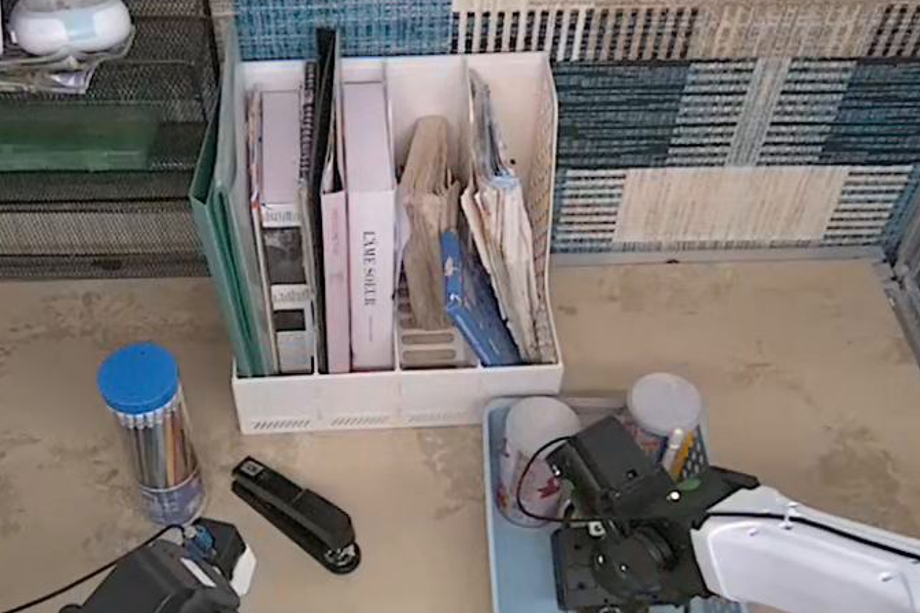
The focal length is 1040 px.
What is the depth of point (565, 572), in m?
0.850
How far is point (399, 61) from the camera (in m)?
1.055
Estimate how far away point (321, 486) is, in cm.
103.9
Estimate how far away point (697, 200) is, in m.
1.220
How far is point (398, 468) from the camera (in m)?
1.052
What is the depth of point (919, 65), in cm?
107.9
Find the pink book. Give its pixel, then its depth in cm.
(362, 296), 101.3 cm
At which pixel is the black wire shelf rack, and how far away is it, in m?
(62, 167), 0.942 m
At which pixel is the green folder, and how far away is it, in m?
(224, 187), 0.849 m
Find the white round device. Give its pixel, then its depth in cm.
(58, 19), 87.4 cm
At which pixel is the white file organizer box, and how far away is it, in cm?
(399, 224), 95.7 cm
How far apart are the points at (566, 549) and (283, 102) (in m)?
0.512
